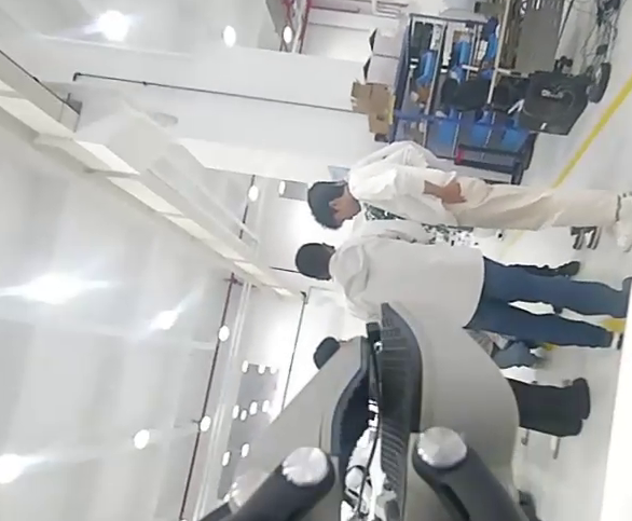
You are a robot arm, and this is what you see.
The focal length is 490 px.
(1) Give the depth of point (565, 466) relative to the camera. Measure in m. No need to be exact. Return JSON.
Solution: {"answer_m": 2.4}
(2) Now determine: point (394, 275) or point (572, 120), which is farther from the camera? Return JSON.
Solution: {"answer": "point (572, 120)"}
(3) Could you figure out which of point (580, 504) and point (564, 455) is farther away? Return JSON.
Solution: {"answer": "point (564, 455)"}
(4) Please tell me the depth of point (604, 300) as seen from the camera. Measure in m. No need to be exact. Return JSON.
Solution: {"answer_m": 2.1}
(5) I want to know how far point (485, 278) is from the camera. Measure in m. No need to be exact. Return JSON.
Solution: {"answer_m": 2.2}
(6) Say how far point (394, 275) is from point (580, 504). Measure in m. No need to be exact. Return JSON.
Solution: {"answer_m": 1.5}
